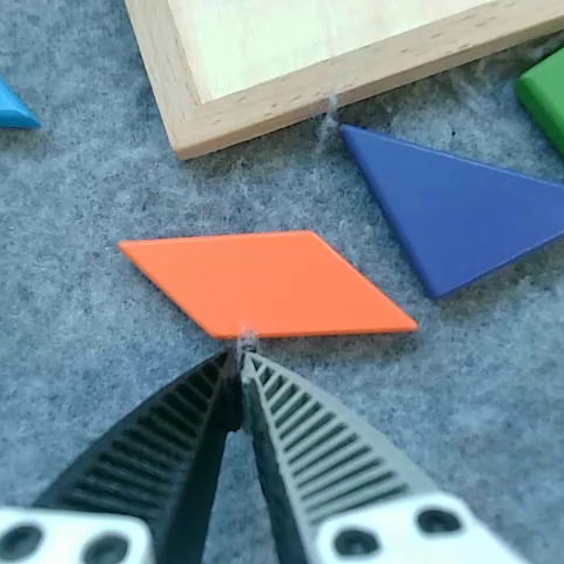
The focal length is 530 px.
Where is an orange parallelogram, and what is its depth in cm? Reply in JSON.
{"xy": [264, 282], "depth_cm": 12.6}
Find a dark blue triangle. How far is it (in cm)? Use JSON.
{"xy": [460, 205], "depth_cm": 12.3}
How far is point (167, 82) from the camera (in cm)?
13.2
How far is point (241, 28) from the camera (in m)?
0.138
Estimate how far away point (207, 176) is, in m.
0.138
